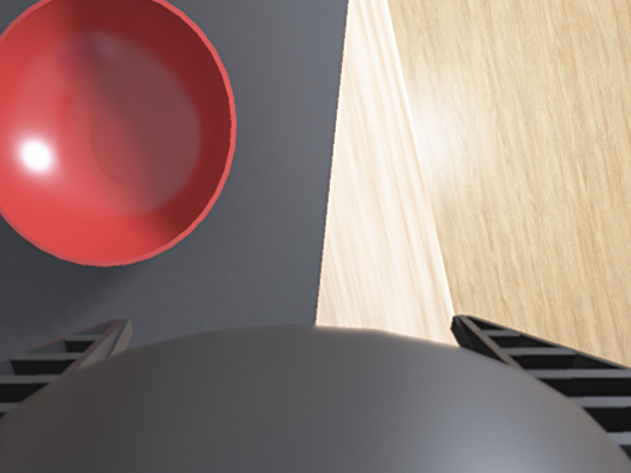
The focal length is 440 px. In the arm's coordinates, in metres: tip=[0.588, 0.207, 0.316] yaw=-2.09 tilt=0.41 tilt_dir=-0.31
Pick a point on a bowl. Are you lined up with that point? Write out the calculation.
Bowl: pixel (103, 125)
Where the gripper would land: (318, 245)
Error right in the image ~ -0.159 m
Error up in the image ~ 0.091 m
Image right, in the arm's axes = (cos(yaw), sin(yaw)) = (cos(-2.09), sin(-2.09)) = (-0.496, -0.868)
Image up, in the arm's axes = (-sin(yaw), cos(yaw)) = (0.868, -0.496)
Move = error right * image right + error up * image up = -0.159 * (-0.496, -0.868) + 0.091 * (0.868, -0.496) = (0.158, 0.093) m
Goal = tip + move = (0.588, 0.207) + (0.158, 0.093) = (0.746, 0.300) m
Distance to move = sqrt(0.158**2 + 0.093**2) = 0.183 m
Lined up (within 0.02 m)? 0.183 >= 0.02, so no
